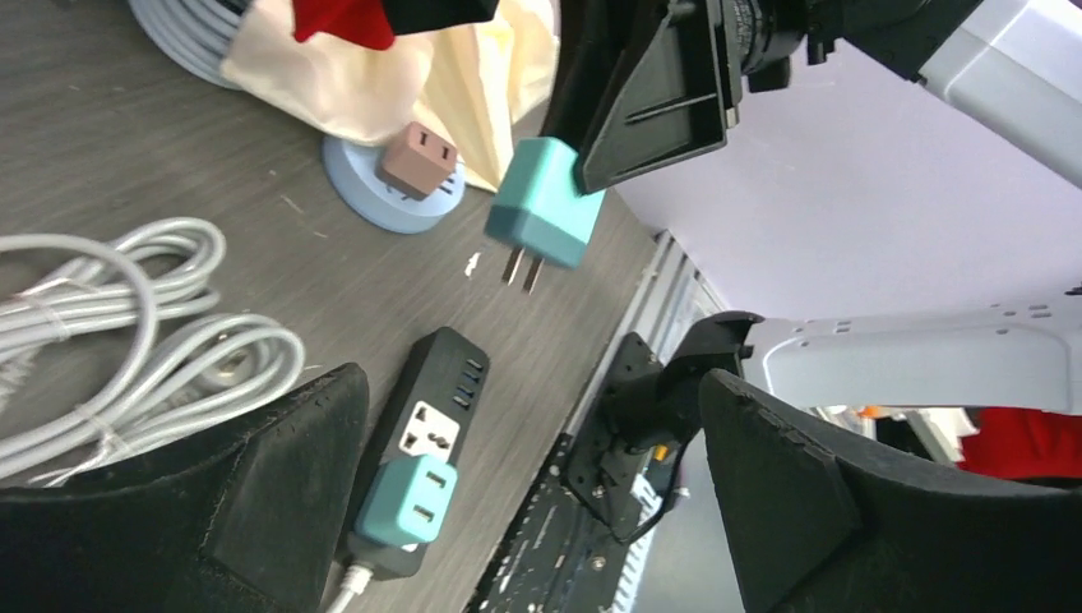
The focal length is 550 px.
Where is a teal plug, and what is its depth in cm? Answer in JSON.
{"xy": [400, 520], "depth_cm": 26.2}
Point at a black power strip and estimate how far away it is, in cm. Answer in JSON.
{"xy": [444, 370], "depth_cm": 36.8}
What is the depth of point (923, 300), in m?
0.665
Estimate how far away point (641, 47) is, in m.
0.226
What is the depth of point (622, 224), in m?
0.665
